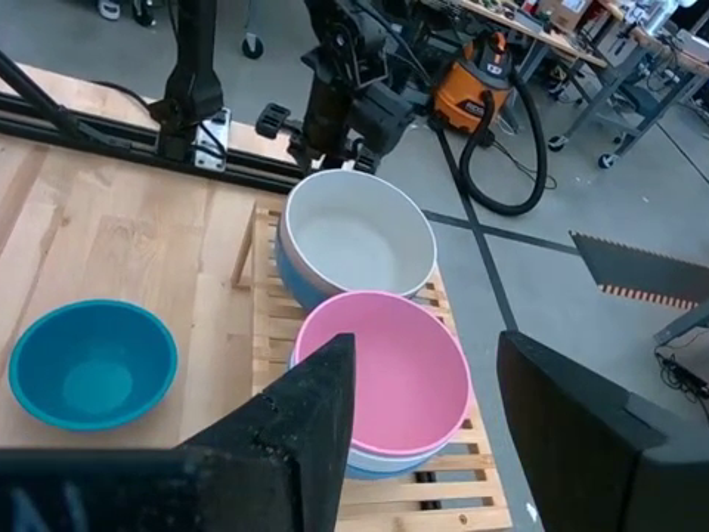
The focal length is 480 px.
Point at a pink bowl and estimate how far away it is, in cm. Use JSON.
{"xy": [414, 382], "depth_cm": 43.1}
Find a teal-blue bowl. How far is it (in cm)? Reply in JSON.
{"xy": [92, 362], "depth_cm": 55.6}
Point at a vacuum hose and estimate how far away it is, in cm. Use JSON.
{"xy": [467, 185], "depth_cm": 280.2}
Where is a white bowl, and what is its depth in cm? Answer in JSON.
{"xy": [355, 231], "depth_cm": 57.1}
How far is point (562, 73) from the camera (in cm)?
398.2
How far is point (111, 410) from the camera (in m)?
0.532
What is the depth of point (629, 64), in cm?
331.7
